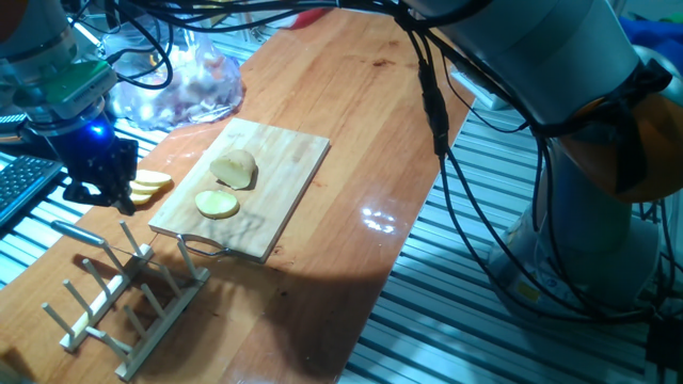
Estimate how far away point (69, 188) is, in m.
0.628
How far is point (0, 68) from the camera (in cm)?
50.9
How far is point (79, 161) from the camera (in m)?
0.623
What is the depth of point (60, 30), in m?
0.520
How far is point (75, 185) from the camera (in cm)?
62.8
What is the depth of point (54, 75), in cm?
54.7
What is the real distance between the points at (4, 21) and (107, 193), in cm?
26.8
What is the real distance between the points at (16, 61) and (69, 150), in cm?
12.8
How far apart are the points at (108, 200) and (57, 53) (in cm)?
21.7
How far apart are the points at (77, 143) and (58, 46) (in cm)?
12.2
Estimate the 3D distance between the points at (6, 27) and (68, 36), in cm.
6.4
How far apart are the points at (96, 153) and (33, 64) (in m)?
0.133
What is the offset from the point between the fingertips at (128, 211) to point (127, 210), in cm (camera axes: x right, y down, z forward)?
0.6, -0.2, -1.7
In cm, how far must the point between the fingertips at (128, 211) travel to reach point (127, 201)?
2.3
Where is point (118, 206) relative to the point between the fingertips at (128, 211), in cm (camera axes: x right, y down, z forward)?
-0.2, -0.9, -2.8
